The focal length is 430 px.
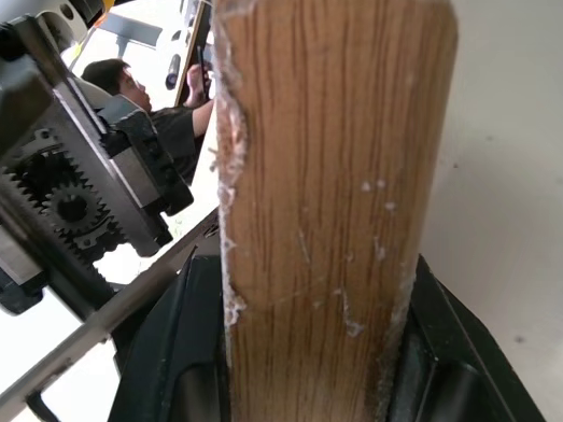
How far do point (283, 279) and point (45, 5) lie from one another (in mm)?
194

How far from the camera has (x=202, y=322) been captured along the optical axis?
0.217 feet

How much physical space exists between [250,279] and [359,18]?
3.7 cm

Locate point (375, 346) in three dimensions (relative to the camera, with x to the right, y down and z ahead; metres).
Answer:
(0.014, 0.021, 0.065)

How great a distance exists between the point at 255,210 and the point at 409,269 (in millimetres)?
24

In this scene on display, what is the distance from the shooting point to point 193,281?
7.5 cm

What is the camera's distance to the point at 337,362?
0.066 meters

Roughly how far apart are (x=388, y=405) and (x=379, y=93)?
0.051 meters

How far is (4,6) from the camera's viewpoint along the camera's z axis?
176 mm

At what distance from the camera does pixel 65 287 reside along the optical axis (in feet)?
0.337

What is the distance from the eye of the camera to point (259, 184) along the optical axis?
0.058 meters

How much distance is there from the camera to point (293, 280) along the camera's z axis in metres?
0.060

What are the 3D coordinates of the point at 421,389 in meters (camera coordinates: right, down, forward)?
(0.021, 0.026, 0.063)

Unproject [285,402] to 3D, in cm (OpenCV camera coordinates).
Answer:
(0.1, 3.2, 7.0)

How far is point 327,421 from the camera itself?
0.237 feet

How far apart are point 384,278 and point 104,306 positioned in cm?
6.5

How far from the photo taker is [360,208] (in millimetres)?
59
